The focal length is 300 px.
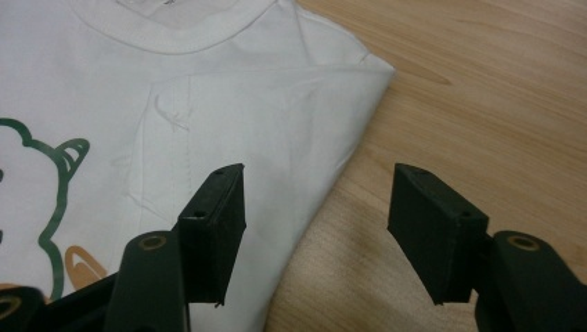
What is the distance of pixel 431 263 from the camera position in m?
0.076

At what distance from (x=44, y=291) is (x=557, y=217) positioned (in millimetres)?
210

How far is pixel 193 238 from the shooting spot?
0.219ft

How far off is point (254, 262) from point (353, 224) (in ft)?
0.143

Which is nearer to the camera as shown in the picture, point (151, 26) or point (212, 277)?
point (212, 277)

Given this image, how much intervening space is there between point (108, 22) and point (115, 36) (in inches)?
0.44

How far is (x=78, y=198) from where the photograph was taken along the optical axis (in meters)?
0.126

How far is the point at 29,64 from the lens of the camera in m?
0.150

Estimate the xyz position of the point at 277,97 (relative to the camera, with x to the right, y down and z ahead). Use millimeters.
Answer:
(-8, -34, 148)

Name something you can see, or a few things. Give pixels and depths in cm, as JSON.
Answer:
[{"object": "shirt", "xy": [241, 118], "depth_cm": 14.3}]

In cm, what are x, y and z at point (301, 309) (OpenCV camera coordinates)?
(0.3, 5.4, 11.3)

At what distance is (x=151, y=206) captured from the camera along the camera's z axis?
0.412ft

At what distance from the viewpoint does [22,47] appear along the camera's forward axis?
154 millimetres

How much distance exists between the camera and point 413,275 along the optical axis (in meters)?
0.119

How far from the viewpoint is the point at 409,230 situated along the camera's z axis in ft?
0.283

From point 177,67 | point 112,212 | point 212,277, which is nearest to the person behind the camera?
point 212,277

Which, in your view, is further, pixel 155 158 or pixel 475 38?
pixel 475 38

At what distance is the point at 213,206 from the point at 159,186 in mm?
69
